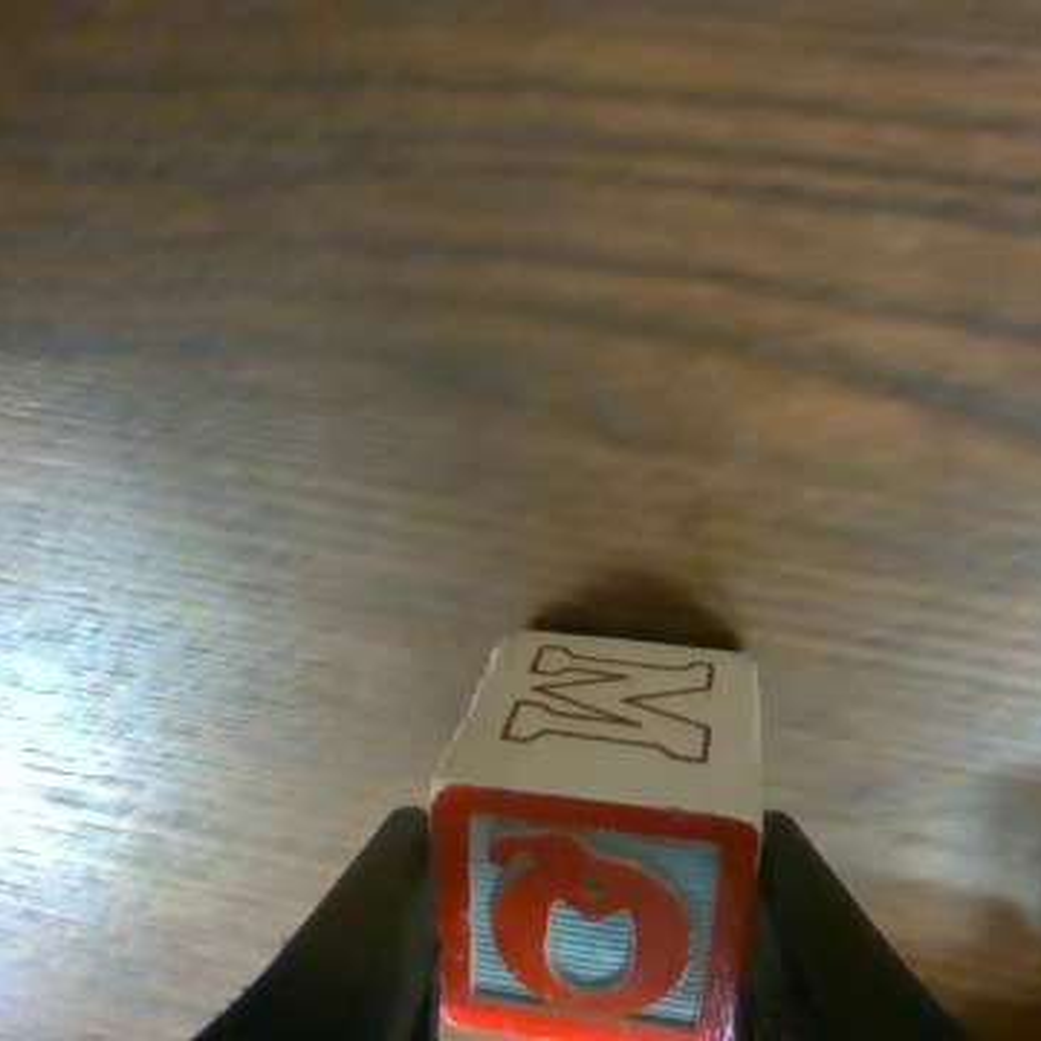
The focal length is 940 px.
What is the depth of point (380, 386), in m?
0.109
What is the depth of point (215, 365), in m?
0.111
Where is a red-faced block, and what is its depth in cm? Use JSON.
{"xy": [600, 782], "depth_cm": 8.4}
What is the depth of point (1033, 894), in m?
0.115
